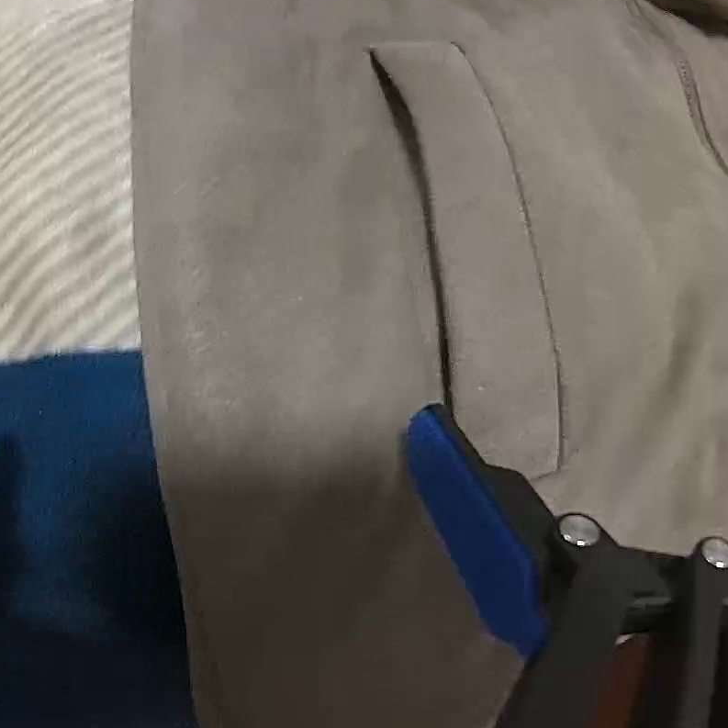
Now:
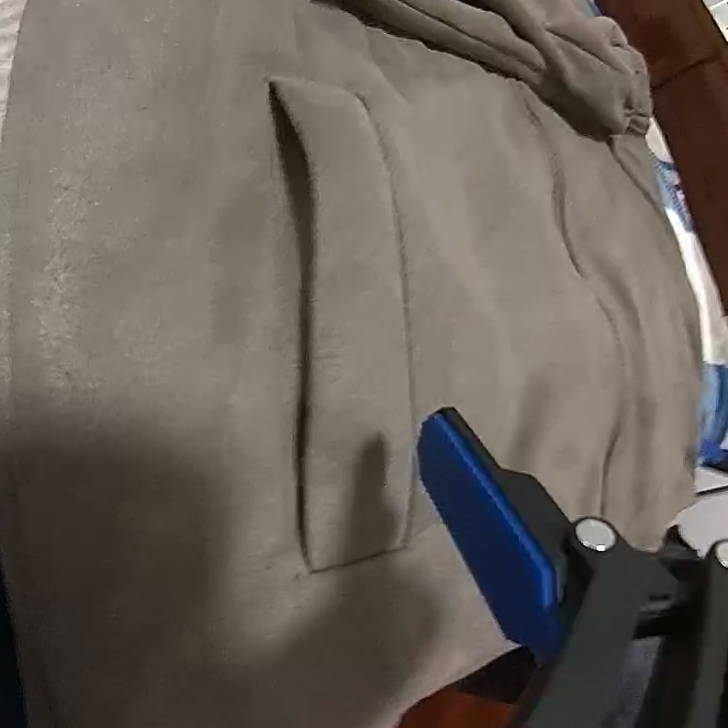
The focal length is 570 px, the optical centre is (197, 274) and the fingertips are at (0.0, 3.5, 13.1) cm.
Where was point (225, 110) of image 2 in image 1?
[330, 86]
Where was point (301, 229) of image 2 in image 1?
[418, 178]
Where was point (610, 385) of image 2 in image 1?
out of view
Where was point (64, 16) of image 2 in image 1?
[160, 39]
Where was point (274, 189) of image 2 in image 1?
[390, 146]
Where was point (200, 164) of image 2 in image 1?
[311, 137]
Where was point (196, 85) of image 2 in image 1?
[293, 70]
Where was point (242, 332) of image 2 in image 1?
[374, 281]
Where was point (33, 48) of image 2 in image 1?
[141, 72]
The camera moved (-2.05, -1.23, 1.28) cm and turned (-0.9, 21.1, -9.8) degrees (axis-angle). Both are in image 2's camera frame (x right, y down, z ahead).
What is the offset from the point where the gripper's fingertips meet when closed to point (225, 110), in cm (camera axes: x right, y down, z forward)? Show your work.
Same point in image 1: (330, 86)
Lens distortion: too large to triangulate
Depth ≈ 16.4 cm
Right of the camera ≈ 0.8 cm
Down from the camera ≈ -4.9 cm
From the fingertips = (right, down, depth) - fingertips = (0.8, -4.9, 16.4) - (0.0, 3.5, 13.1) = (0.8, -8.4, 3.3) cm
Is that point where the fingertips would close? no
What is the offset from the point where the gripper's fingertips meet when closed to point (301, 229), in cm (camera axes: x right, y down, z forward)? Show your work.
Same point in image 1: (418, 178)
Lens distortion: too large to triangulate
Depth ≈ 15.5 cm
Right of the camera = (x - centre x) × depth / focal length = (301 - 197) × 15.5 / 570 = 2.8 cm
Down from the camera = (y - centre y) × depth / focal length = (229 - 274) × 15.5 / 570 = -1.2 cm
From the fingertips = (right, down, depth) - fingertips = (2.8, -1.2, 15.5) - (0.0, 3.5, 13.1) = (2.8, -4.7, 2.4) cm
Is that point where the fingertips would close? no
